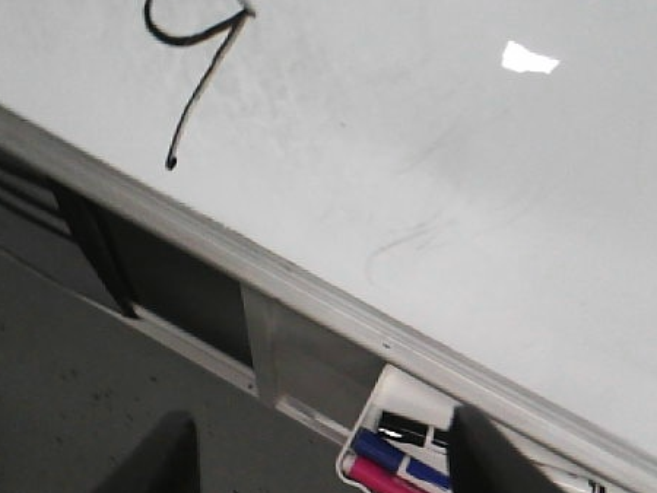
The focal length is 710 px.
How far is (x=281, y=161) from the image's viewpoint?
315 mm

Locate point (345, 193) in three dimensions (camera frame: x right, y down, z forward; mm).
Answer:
(7, -23, 309)

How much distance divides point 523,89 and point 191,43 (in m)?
0.142

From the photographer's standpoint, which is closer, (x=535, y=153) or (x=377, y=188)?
(x=535, y=153)

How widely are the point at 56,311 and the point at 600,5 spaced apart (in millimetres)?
1125

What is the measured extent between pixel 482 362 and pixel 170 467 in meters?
0.234

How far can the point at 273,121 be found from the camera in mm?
311

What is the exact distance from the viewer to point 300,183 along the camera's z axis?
1.033 ft

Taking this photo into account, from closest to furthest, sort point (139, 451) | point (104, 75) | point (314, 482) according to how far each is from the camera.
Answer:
point (139, 451) → point (104, 75) → point (314, 482)

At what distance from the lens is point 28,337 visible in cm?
119.0

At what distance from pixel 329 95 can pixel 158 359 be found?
37.82 inches

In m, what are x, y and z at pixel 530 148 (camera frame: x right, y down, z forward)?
(0.077, -0.038, 0.276)

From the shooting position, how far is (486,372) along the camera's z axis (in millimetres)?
311

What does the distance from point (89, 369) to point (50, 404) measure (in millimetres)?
79

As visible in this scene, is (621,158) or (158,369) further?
(158,369)

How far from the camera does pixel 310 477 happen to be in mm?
1107

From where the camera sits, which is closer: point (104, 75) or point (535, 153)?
point (535, 153)

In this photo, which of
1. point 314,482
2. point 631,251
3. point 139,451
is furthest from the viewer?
point 314,482

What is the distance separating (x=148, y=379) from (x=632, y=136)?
40.33 inches

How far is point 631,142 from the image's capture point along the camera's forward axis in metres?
0.263

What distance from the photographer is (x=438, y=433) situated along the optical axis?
0.452 metres

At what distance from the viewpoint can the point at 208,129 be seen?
12.71 inches

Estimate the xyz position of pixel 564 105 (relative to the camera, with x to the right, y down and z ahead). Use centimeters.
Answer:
(8.7, -5.2, 26.7)
